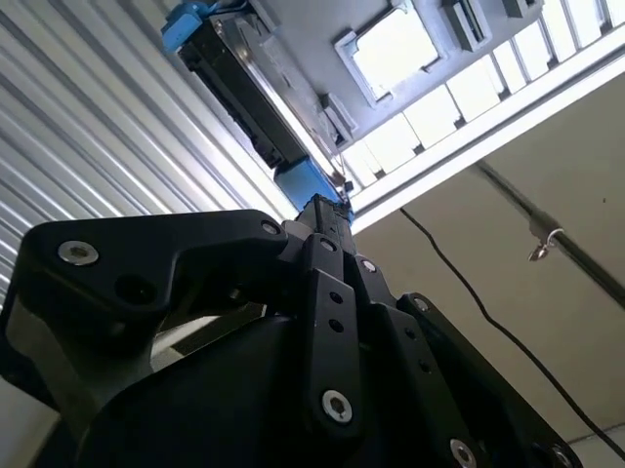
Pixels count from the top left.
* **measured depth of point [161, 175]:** 34.7 centimeters
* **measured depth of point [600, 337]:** 116.4 centimeters
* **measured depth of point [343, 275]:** 10.6 centimeters
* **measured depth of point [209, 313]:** 9.6 centimeters
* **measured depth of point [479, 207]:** 91.4 centimeters
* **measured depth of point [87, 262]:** 6.7 centimeters
